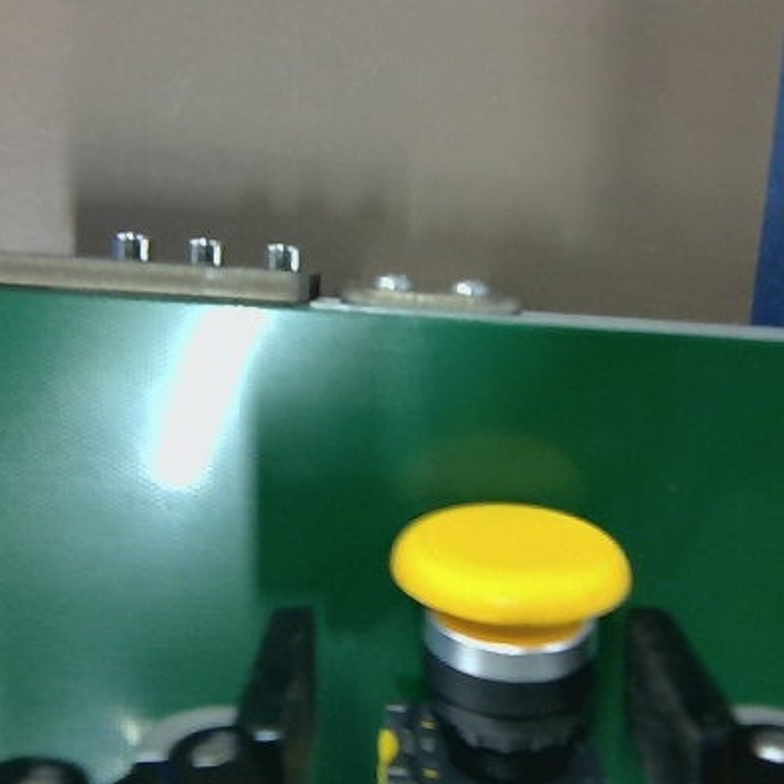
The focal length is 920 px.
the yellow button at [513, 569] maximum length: 41 mm
